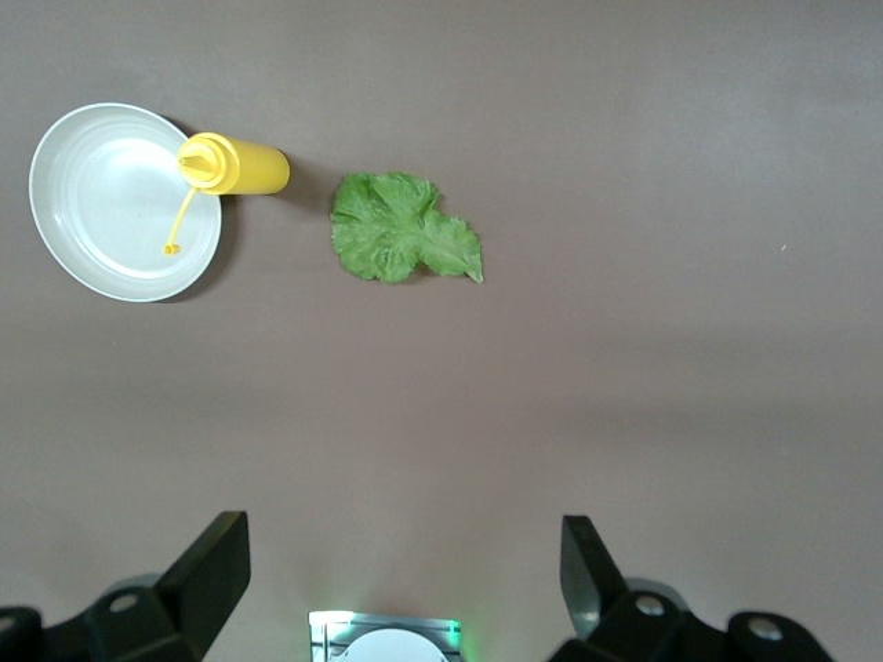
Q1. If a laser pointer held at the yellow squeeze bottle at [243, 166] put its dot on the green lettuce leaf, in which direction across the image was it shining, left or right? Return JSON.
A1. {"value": "right"}

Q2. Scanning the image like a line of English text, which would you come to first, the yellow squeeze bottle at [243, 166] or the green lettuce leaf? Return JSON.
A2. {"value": "the yellow squeeze bottle"}

